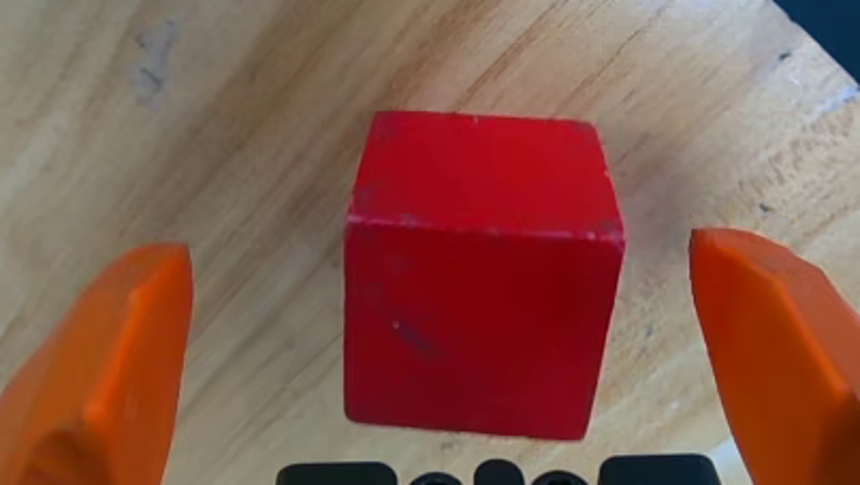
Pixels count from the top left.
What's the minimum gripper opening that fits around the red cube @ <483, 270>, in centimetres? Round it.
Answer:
4 centimetres
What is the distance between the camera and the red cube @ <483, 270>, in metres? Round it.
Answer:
0.12 metres
